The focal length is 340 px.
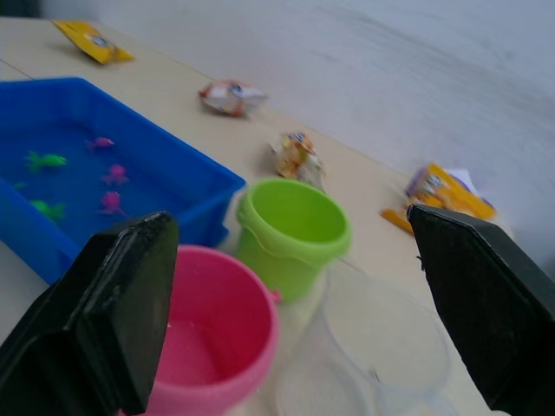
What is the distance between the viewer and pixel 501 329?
6.3 cm

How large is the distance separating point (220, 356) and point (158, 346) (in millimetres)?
189

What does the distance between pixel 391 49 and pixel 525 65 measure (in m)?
0.237

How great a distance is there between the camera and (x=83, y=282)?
60 millimetres

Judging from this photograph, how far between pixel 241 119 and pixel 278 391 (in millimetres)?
541

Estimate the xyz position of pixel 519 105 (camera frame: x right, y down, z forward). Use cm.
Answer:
(45.6, -19.1, 63.6)

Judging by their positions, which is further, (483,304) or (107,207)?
(107,207)

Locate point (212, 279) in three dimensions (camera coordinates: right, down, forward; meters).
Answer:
(-0.048, 0.054, 0.248)

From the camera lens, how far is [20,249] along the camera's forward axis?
0.876 feet

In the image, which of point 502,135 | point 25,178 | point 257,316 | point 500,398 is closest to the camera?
point 500,398

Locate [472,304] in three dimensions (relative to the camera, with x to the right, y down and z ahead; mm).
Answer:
(41, 21, 70)

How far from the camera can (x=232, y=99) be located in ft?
2.107

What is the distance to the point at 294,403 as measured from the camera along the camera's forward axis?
253 mm

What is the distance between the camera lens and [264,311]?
228 millimetres

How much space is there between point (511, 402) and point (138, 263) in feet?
0.249

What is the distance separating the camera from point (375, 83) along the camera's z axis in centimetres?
70.4

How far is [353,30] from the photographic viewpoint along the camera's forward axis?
2.223 ft

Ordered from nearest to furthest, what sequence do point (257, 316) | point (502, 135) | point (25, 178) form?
point (257, 316) < point (25, 178) < point (502, 135)

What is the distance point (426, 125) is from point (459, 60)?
0.132 m

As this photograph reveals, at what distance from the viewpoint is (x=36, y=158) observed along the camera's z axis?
36.1 centimetres

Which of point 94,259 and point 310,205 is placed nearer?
point 94,259

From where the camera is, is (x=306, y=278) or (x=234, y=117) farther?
(x=234, y=117)

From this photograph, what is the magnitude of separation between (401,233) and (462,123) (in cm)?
30.8
